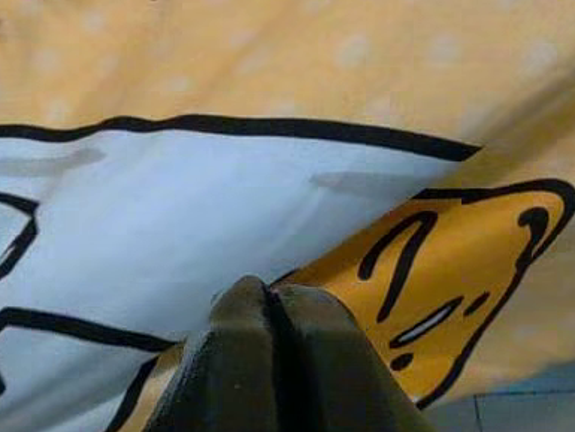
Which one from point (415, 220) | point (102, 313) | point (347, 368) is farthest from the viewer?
point (415, 220)

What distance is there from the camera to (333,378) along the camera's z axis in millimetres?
68

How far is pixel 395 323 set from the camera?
0.693 feet

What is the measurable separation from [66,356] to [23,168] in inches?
3.05

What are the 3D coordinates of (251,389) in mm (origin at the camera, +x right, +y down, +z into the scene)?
(-4, 19, 64)

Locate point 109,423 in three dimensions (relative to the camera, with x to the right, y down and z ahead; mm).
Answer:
(-55, 64, 177)

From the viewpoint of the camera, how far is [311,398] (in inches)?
2.59

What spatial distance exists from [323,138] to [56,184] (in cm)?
8.9

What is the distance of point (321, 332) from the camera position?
7.5 cm

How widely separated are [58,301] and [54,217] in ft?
0.089

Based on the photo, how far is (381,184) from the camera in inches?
6.58

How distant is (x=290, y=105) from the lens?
15.9 centimetres

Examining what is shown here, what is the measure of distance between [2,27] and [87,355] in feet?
0.504

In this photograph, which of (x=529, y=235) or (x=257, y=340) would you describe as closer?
(x=257, y=340)

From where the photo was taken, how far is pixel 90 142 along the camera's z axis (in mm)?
191

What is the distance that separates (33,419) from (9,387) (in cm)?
1.4

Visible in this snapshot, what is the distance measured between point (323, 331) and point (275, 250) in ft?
0.292

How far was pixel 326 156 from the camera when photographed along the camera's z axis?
0.511 feet

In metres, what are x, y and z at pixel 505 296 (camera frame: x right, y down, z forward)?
(0.082, 0.031, 0.238)

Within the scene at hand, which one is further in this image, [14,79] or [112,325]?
[14,79]

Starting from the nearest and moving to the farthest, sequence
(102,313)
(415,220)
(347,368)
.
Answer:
(347,368) < (102,313) < (415,220)

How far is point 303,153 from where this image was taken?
0.154 m

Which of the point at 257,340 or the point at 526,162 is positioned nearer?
the point at 257,340
